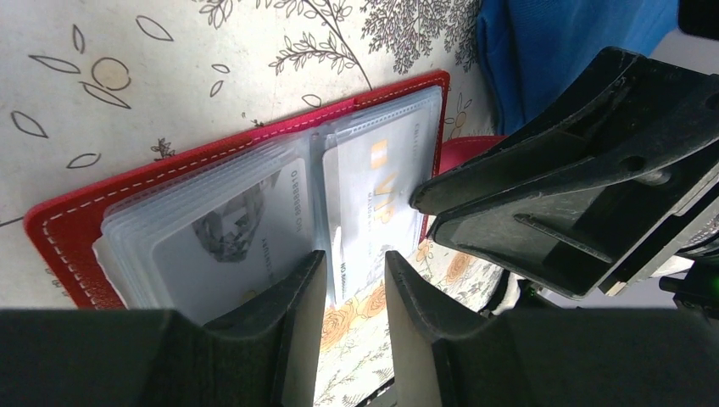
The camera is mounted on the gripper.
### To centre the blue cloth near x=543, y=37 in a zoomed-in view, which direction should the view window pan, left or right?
Right.

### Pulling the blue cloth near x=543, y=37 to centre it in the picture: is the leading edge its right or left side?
Left.

